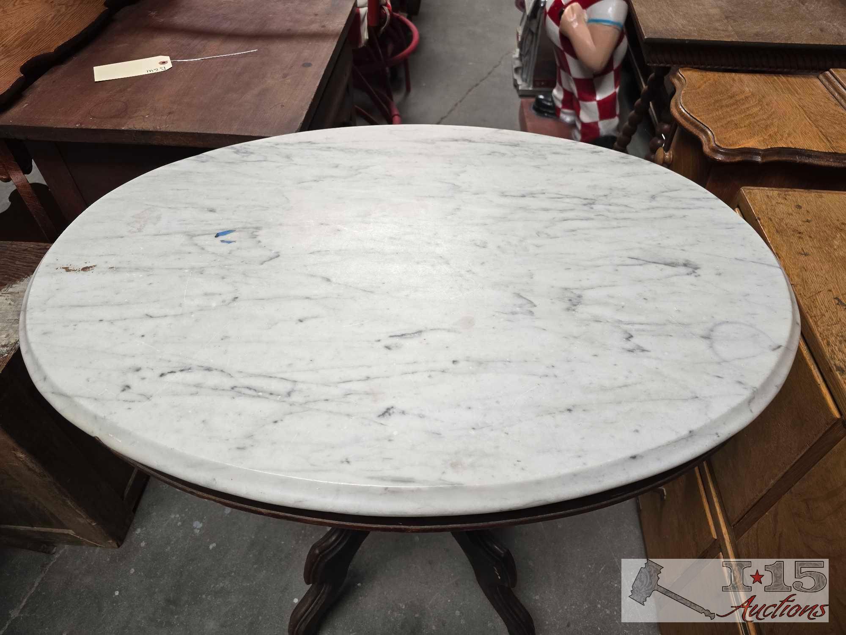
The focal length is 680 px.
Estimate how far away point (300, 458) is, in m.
0.529
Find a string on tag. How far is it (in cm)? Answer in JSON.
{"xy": [215, 56], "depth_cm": 108.2}
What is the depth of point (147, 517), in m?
1.002
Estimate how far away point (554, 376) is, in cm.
57.8
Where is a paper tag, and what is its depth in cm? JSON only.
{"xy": [132, 67], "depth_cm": 104.6}
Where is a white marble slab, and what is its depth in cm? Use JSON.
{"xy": [412, 321], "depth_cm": 61.5}
